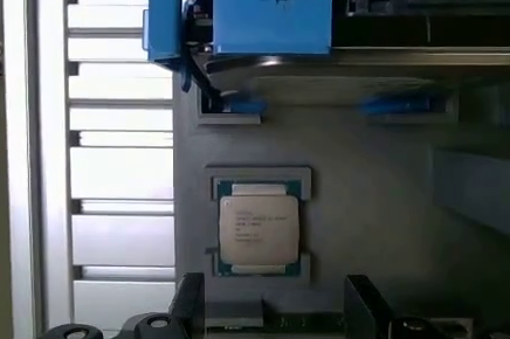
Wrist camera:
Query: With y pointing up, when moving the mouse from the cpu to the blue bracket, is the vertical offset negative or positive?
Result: positive
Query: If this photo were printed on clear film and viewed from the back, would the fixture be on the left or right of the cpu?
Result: left
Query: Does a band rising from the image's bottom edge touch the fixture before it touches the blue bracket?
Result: yes
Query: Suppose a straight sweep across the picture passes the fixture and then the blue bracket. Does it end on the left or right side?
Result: left
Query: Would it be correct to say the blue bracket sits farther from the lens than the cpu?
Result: no
